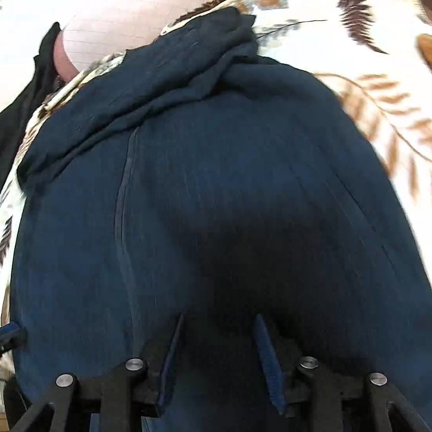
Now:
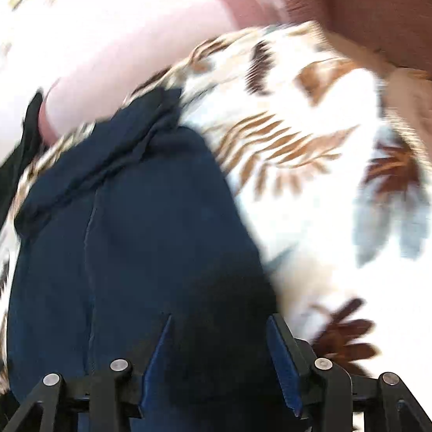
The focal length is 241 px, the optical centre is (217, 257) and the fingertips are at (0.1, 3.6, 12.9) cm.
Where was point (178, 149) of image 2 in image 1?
[274, 90]
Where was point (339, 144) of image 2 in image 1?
out of view
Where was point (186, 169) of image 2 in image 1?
[293, 120]
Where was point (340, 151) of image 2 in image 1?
out of view
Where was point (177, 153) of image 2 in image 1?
[273, 95]
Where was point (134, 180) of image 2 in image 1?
[196, 124]
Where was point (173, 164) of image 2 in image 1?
[268, 109]
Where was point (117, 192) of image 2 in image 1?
[166, 139]
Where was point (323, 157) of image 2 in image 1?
out of view
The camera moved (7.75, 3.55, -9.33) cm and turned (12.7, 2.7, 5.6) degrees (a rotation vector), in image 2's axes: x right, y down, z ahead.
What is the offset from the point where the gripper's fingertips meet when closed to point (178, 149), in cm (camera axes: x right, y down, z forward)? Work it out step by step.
Match in image 1: (274, 90)
Lens distortion: too large to triangulate
Depth ≈ 29.7 cm
Right of the camera ≈ -5.2 cm
Down from the camera ≈ -14.5 cm
From the fingertips = (right, down, depth) - fingertips = (-5.2, -14.5, 29.7) - (0.1, 3.6, 12.9) = (-5.3, -18.1, 16.8) cm
Between the fingers? no
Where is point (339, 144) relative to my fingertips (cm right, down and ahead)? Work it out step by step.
Match in image 1: out of view, so can't triangulate
Depth ≈ 20.6 cm
Right of the camera ≈ 12.6 cm
Down from the camera ≈ -11.7 cm
From the fingertips = (right, down, depth) - fingertips = (12.6, -11.7, 20.6) - (0.1, 3.6, 12.9) = (12.5, -15.3, 7.7) cm
Between the fingers? no
